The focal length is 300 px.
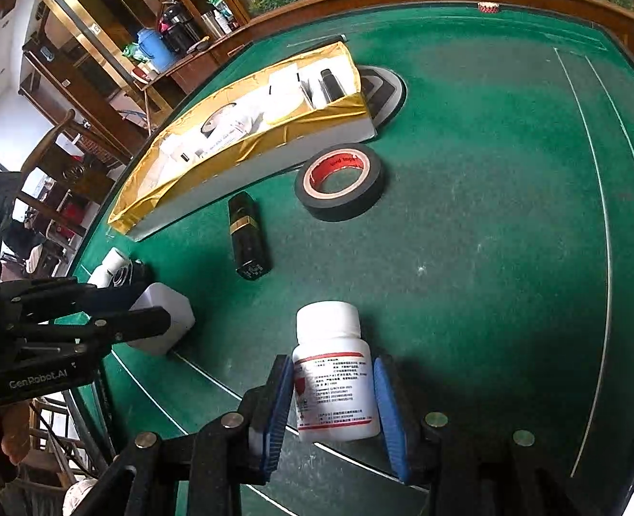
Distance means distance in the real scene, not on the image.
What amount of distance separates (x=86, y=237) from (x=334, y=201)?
0.502 m

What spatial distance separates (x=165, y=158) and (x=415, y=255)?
0.390 metres

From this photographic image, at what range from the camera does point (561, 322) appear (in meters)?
0.106

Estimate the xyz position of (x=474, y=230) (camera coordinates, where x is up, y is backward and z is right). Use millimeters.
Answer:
(17, -150, 89)

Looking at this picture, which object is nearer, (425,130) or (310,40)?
(425,130)

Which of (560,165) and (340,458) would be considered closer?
(340,458)

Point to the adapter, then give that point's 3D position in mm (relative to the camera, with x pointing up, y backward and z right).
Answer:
(168,308), at (-32, -179, -101)

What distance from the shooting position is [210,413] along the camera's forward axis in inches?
6.30

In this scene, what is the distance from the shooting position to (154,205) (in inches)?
9.93

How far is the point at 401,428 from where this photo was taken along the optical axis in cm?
6.8

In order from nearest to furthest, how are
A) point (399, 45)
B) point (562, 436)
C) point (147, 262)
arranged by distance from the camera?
point (562, 436)
point (147, 262)
point (399, 45)

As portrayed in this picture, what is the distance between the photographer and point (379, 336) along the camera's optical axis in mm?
144

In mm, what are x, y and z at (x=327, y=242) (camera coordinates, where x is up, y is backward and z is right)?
(10, -187, 7)

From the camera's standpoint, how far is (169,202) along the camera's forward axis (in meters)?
0.254

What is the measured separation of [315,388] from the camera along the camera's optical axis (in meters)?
0.101

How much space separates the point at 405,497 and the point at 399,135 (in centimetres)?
23.7

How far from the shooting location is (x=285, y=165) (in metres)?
0.235

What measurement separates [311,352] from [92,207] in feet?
13.330

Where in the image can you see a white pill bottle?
(336, 385)
